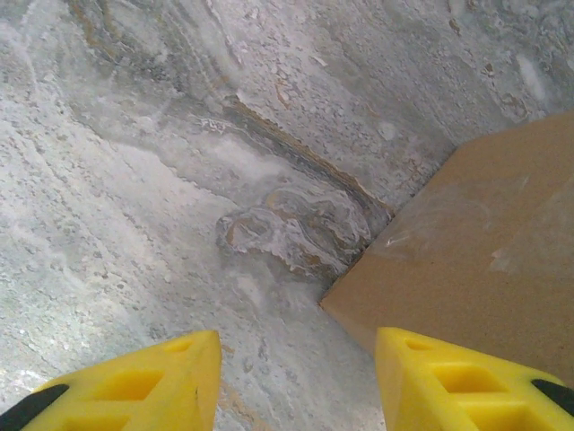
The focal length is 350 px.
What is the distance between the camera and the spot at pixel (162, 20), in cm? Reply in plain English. The z-distance from the camera to the spot at pixel (162, 20) is 17.0 centimeters.
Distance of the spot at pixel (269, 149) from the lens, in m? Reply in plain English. The range from the camera to the spot at pixel (269, 149) is 0.182 meters.
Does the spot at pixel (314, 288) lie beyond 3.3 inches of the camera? yes
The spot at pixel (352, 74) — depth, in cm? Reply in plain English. The camera sees the spot at pixel (352, 74) at a depth of 19.5 centimeters.
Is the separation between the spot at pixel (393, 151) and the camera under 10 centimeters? no
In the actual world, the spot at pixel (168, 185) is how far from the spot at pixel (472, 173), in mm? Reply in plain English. The direct distance between the spot at pixel (168, 185) and the spot at pixel (472, 173) works out to 149 millimeters.
